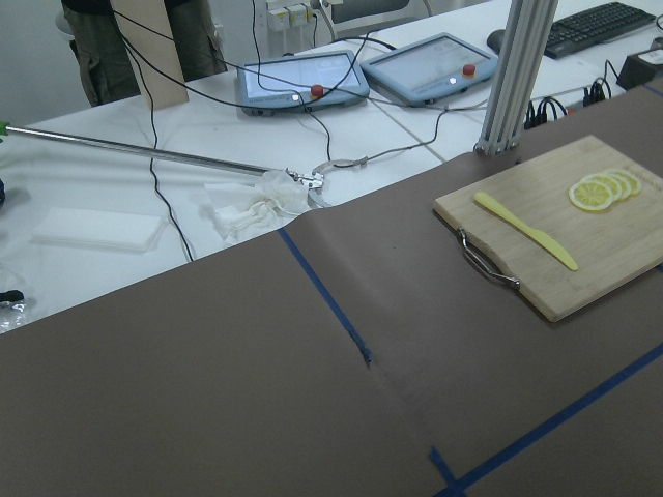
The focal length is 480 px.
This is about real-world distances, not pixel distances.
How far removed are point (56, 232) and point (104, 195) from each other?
0.370ft

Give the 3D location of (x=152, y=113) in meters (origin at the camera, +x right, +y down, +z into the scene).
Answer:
(-0.409, -0.315, 1.099)

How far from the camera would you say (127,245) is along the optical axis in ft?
2.651

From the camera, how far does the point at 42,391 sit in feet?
1.703

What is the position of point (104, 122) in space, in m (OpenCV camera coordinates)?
(-0.510, -0.288, 1.078)

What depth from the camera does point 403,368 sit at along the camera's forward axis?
0.532 metres

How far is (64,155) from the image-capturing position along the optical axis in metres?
0.992

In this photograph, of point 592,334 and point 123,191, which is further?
point 123,191

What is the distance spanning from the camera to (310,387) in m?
0.518

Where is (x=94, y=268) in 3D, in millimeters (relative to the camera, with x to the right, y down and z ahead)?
(-383, 28, 778)

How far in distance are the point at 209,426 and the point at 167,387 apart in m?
0.068

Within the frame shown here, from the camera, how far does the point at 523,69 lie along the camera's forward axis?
69.6cm

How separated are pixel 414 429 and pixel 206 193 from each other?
59.4cm

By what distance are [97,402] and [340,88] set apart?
0.840 meters

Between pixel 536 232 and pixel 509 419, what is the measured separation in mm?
266

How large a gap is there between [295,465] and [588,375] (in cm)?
32.7

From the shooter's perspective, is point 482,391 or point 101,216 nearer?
point 482,391

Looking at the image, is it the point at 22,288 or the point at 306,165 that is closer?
the point at 22,288

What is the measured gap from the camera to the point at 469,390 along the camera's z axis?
0.512m

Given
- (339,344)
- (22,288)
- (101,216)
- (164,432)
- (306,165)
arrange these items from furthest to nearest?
(306,165) > (101,216) > (22,288) > (339,344) > (164,432)

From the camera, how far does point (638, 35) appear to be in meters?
1.338

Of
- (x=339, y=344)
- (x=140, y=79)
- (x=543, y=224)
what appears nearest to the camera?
(x=339, y=344)

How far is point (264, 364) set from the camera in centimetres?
53.8
